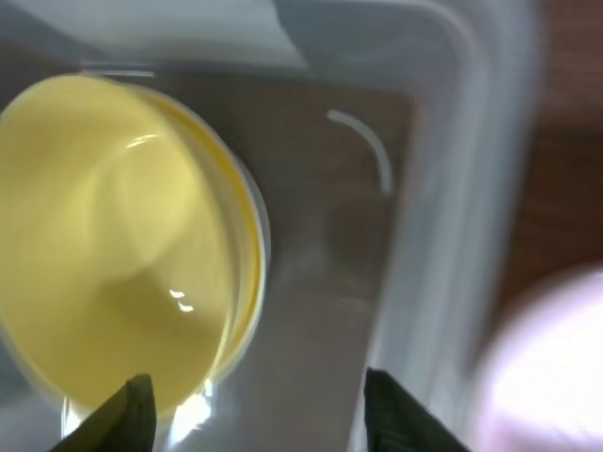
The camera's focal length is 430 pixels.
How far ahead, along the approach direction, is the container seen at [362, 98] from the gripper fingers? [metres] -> Roughly 0.108 metres ahead of the tips.
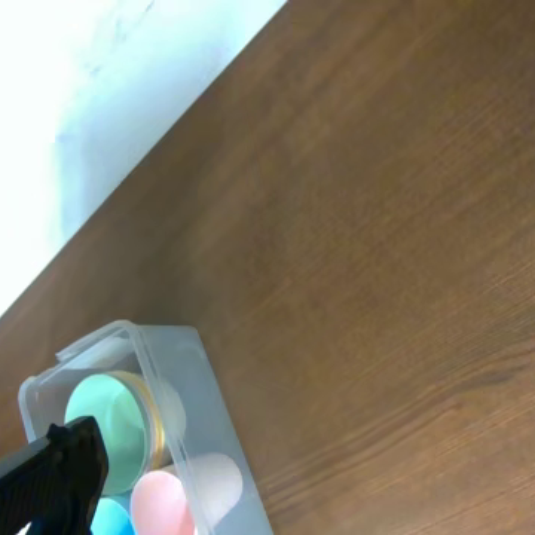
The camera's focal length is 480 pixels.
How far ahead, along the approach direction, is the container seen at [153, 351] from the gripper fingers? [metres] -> Roughly 0.302 metres ahead of the tips.
